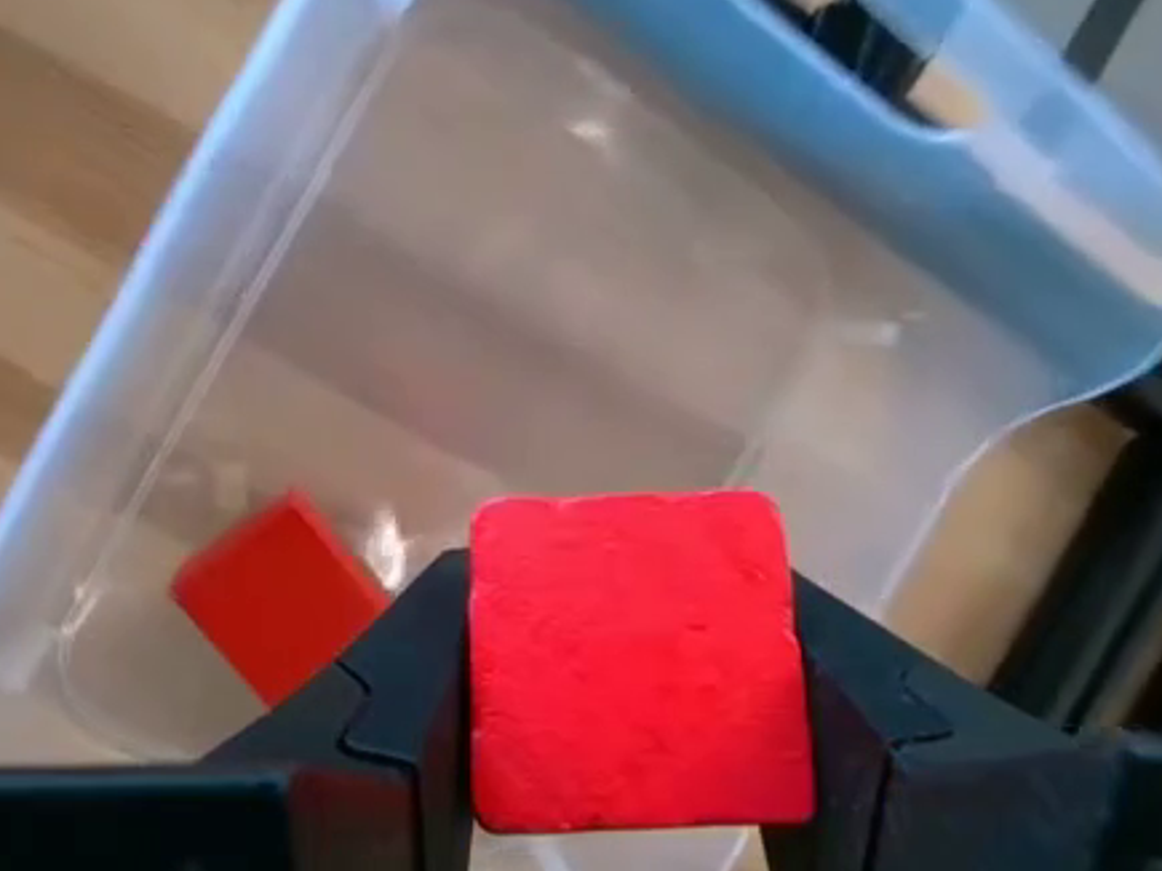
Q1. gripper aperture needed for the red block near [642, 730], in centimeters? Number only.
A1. 3.0

